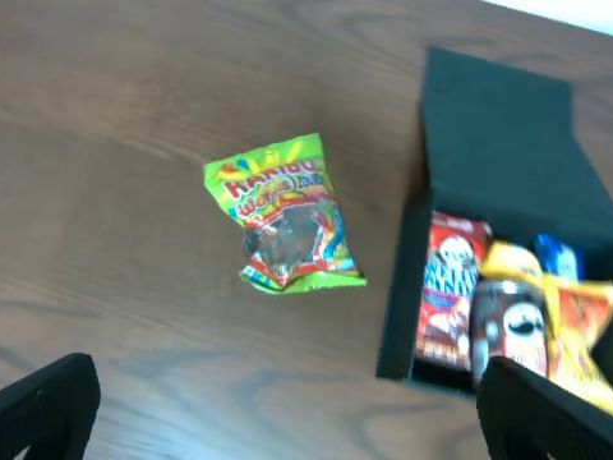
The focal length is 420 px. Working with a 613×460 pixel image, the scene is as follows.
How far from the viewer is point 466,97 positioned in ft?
1.73

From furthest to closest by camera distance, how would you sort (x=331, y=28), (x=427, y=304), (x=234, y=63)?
(x=331, y=28)
(x=234, y=63)
(x=427, y=304)

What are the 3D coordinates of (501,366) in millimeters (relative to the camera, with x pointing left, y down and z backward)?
(-41, 29, -90)

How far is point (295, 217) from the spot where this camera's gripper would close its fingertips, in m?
0.32

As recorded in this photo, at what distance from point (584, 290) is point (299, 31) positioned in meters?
0.43

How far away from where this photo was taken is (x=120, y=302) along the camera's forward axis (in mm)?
407

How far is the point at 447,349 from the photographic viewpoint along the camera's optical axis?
38.5 centimetres

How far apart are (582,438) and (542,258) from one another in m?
0.42

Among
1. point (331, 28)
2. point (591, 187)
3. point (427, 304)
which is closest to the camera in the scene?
point (427, 304)

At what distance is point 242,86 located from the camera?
0.50m

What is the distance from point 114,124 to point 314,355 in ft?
1.11

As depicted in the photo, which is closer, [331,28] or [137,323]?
[137,323]

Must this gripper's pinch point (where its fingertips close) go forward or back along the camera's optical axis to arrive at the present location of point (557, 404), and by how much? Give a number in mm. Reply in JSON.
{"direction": "back", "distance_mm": 23}

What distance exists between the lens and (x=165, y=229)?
1.423ft

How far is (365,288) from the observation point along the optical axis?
44.4 cm

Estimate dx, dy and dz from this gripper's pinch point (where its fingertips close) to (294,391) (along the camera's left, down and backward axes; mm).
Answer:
(6, 124, -309)

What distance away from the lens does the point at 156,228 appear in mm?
433

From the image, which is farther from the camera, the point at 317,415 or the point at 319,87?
the point at 319,87

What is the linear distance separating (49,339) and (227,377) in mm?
178

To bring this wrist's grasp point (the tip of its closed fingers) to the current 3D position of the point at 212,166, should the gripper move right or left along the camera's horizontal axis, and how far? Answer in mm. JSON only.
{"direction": "left", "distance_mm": 86}

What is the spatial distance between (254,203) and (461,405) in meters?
0.29

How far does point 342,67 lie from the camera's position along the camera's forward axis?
523 mm

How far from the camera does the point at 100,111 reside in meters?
0.46

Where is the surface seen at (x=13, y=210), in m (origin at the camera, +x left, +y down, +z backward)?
(0.310, -0.021, -0.419)

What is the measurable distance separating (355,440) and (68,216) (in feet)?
1.21

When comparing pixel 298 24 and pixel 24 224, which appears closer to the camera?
pixel 24 224

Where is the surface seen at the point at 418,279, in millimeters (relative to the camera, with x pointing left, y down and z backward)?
(-102, 45, -386)
